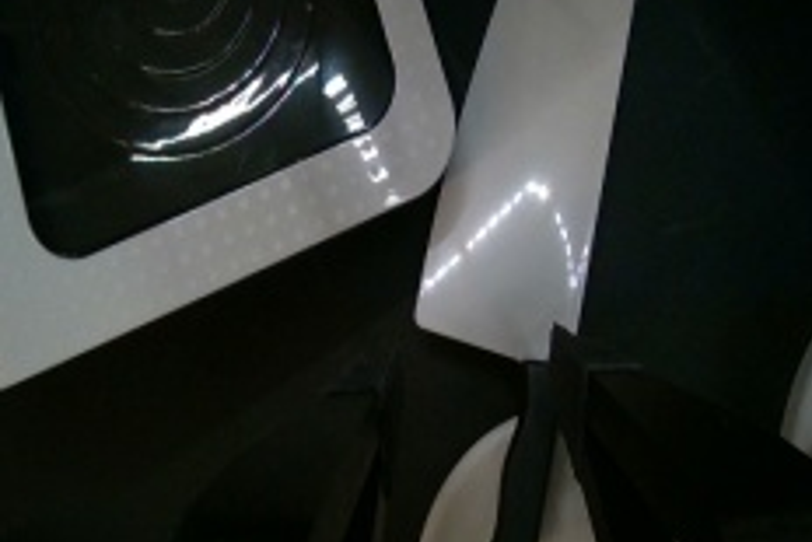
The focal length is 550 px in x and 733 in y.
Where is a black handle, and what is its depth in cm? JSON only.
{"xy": [537, 484], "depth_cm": 17.0}
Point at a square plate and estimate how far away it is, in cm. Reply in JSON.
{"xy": [250, 218], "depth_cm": 16.6}
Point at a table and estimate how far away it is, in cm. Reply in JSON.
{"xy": [750, 169], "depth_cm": 17.9}
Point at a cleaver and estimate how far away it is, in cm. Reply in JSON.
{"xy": [526, 148], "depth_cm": 18.6}
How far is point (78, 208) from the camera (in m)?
0.17
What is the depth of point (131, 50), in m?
0.18
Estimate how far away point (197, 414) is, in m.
0.19
